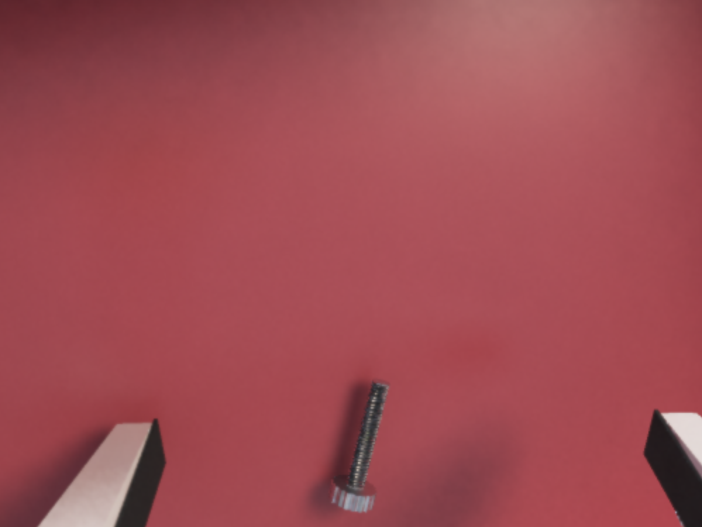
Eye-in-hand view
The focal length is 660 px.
From the bin at (339, 227), how far is the bolt at (353, 482)? Close to 5.2 cm.
What distance separates the bolt at (353, 482) from the camera? The bolt at (353, 482) sits about 13.4 cm away.
How far apart are pixel (551, 251) and pixel (59, 68) in real space, point to point? The distance is about 10.6 cm.
Work out whether pixel (200, 278) or pixel (602, 264) is the more distant one. Pixel (602, 264) is further.
How much extra depth does pixel (489, 458) have over pixel (303, 79)? 2.4 cm, approximately.
